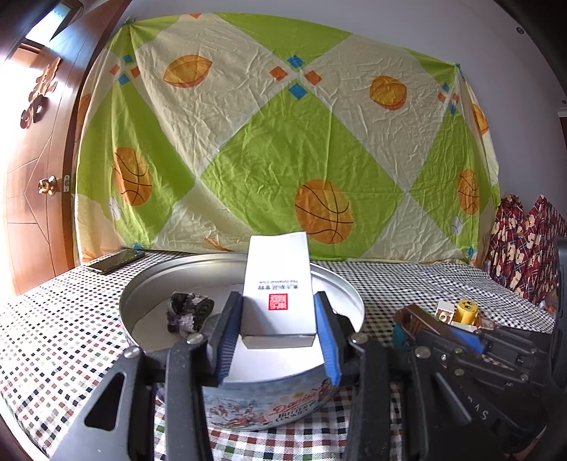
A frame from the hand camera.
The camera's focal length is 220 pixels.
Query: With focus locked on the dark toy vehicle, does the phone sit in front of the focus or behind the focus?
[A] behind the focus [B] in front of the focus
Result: [A]
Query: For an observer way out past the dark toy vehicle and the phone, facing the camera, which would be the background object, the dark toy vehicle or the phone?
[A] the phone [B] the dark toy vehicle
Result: [B]
